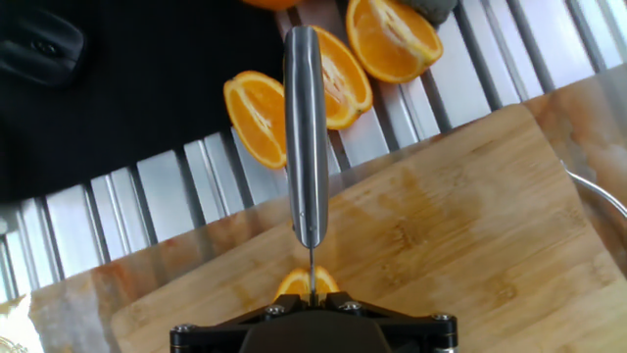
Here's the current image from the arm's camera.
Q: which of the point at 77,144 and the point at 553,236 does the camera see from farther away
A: the point at 77,144
